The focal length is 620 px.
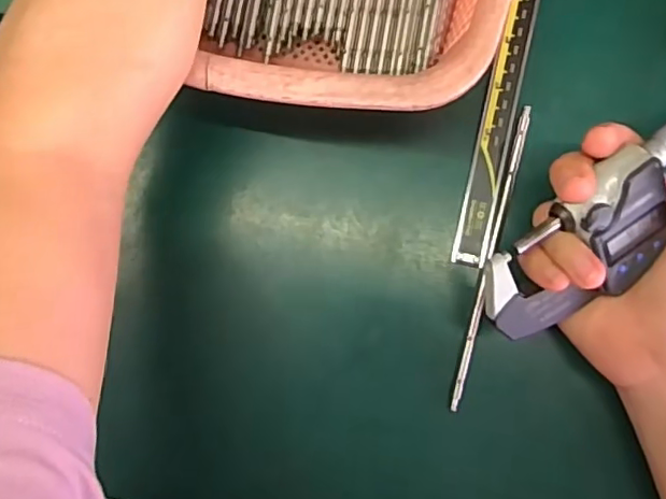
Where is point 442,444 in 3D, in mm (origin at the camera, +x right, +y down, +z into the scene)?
(56, 100, 327)

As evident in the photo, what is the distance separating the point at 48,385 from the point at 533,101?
10.86 inches

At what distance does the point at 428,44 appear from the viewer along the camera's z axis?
1.035 ft

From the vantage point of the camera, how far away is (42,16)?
224mm

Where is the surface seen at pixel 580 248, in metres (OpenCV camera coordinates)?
(0.106, -0.001, 0.268)

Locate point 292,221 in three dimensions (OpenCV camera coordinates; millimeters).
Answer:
(-23, -16, 340)

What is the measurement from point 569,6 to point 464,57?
0.392ft

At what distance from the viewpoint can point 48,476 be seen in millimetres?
185

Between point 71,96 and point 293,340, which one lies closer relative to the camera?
point 71,96

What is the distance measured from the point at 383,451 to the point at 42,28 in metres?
0.252

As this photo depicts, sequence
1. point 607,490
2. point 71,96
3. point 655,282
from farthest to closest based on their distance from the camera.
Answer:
1. point 607,490
2. point 655,282
3. point 71,96

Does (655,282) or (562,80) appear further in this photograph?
(562,80)

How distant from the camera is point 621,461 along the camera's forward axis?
1.054 ft

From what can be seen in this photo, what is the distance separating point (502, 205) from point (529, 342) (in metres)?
0.073

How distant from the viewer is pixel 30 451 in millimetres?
181

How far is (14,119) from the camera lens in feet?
0.707

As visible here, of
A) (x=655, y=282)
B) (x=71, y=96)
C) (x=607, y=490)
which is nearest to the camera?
(x=71, y=96)

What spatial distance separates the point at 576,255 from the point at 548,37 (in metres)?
0.143

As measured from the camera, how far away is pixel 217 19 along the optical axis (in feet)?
1.098

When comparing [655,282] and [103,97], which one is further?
[655,282]

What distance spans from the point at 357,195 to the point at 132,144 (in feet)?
0.430

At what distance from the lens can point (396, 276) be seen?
1.105ft

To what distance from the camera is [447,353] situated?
0.330 metres
